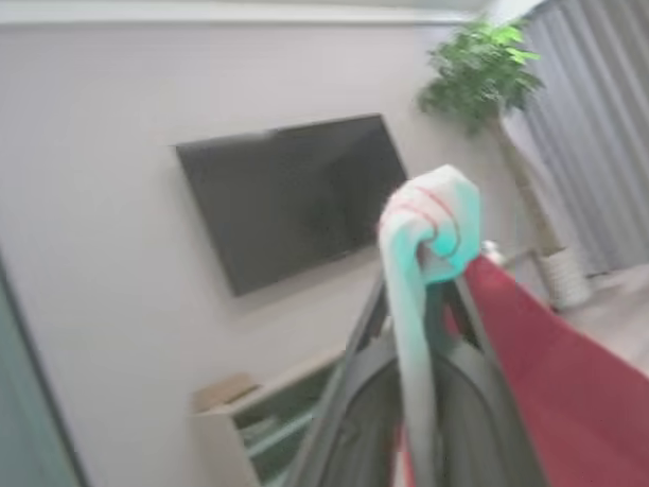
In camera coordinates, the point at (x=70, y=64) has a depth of 2.35 m.
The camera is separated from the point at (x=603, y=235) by 3.59 m.
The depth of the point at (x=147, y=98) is 2.47 m.
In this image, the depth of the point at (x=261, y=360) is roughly 2.37 m.
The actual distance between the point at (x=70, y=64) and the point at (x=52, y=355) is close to 1.20 m.
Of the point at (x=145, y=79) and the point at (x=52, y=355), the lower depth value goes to the point at (x=52, y=355).
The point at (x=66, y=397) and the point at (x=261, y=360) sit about 0.73 m from each other.
